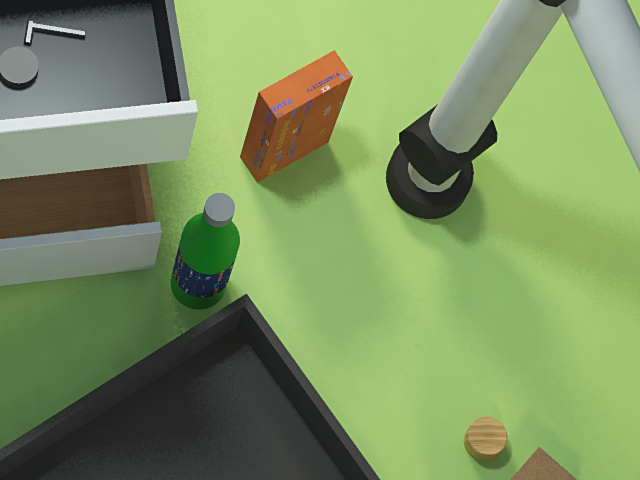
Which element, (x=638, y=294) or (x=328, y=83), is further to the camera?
(x=638, y=294)

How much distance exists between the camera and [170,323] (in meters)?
2.623

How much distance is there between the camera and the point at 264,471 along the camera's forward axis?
2.578 m

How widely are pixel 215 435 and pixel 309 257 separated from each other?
227mm

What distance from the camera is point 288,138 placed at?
8.564 feet

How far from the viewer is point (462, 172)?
2691 mm

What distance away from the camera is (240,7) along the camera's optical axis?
276.1 centimetres

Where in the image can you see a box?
(295,116)

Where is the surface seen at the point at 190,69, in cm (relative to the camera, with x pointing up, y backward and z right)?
(18.8, -272.7, -14.3)

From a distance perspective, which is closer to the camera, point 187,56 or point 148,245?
point 148,245

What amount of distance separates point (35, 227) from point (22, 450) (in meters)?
0.264

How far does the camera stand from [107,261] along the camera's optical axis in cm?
258.7

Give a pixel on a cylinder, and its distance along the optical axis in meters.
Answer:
(485, 438), 2.602 meters

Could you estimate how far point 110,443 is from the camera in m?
2.566

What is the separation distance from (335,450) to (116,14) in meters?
0.534

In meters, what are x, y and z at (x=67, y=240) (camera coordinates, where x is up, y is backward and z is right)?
(-0.001, -2.511, -0.257)

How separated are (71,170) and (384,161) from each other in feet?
1.799

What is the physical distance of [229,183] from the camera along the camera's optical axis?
268.7 centimetres
